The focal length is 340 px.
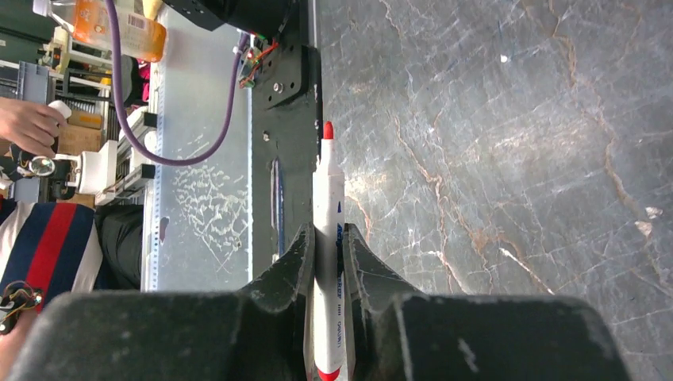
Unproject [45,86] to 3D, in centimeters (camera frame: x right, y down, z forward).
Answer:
(-239.2, -87.3, 281.2)

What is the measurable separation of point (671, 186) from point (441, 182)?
10.7cm

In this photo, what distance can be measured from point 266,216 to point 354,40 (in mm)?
194

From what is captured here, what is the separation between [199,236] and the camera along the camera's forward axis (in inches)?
19.49

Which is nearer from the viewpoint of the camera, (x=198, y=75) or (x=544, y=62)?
(x=544, y=62)

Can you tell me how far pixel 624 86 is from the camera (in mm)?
156

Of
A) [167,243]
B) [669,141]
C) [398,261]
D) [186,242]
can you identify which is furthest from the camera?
[167,243]

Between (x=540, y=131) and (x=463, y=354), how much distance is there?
0.18 metres

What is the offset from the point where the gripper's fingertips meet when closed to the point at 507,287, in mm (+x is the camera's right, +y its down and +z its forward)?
(96, 36, 37)

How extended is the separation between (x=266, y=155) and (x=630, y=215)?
1.011ft

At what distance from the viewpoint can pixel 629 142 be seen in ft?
0.50

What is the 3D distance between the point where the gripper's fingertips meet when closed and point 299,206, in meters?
0.18

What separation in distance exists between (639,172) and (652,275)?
44 mm

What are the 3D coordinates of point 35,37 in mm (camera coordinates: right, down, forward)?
(-2866, -1473, 3261)

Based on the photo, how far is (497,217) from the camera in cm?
19.3

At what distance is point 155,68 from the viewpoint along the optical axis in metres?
0.74

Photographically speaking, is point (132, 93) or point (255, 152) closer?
point (255, 152)

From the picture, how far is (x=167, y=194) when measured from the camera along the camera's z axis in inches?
24.08

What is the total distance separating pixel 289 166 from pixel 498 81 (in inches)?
8.13

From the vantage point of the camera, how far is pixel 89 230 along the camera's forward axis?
35.15 inches

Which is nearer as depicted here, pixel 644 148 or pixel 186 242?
pixel 644 148

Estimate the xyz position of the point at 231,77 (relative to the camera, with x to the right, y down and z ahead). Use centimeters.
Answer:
(-13.2, -14.6, 43.8)

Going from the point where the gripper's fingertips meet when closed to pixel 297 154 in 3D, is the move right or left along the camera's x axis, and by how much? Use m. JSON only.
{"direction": "left", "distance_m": 0.035}

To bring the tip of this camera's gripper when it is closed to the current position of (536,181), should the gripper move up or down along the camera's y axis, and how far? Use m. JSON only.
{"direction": "up", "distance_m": 0.022}

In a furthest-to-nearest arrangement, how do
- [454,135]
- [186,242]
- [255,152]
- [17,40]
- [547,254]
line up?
1. [17,40]
2. [186,242]
3. [255,152]
4. [454,135]
5. [547,254]

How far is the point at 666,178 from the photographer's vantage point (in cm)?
14.4

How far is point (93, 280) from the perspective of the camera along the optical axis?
2.810 feet
